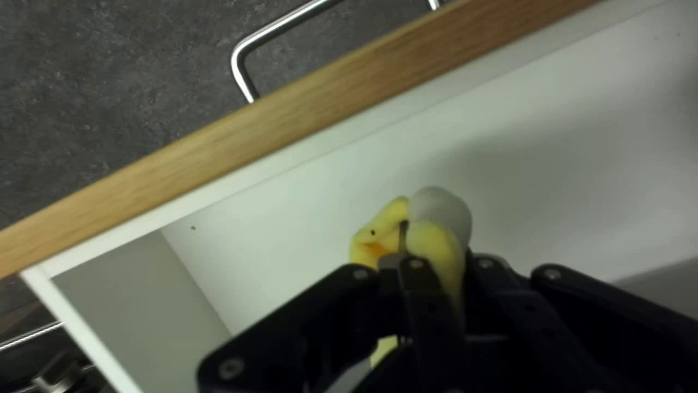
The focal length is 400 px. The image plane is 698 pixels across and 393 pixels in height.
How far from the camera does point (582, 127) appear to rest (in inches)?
9.56

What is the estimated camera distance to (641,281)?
278mm

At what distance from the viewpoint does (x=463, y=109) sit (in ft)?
0.805

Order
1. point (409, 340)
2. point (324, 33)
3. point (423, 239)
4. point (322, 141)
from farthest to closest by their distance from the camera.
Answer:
point (324, 33) → point (322, 141) → point (423, 239) → point (409, 340)

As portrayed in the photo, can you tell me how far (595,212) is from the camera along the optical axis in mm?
262

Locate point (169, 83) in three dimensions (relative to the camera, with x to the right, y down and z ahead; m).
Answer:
(-0.456, -0.286, 1.010)

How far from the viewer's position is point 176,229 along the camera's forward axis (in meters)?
0.297

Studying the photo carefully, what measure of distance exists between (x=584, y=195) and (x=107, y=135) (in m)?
1.167

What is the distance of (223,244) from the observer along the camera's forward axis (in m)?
0.299

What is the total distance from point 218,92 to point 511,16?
98.3cm

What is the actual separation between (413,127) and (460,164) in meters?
0.039

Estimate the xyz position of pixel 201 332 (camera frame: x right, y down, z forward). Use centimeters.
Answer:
(-11.3, 10.3, 30.4)

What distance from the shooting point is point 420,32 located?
0.394 ft

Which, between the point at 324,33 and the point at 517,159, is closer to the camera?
the point at 517,159

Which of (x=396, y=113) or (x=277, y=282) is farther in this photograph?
(x=277, y=282)

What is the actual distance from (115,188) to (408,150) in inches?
6.62

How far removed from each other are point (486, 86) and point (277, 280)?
0.657 ft

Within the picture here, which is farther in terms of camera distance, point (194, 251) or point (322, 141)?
point (194, 251)

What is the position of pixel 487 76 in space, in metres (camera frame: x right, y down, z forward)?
(0.051, -0.045, 0.150)

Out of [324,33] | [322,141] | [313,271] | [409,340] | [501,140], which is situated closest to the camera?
[409,340]

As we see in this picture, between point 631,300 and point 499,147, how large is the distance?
0.515 ft

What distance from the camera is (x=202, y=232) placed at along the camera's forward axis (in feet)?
0.972

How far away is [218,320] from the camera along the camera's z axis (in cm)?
32.4
